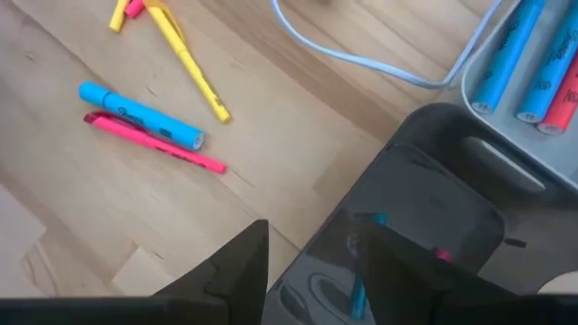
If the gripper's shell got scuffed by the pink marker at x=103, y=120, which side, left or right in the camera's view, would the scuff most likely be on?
left

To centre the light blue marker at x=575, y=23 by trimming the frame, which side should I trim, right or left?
left

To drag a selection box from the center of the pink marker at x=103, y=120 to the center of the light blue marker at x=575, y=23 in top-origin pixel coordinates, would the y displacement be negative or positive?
negative

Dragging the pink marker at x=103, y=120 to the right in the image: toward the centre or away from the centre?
toward the centre

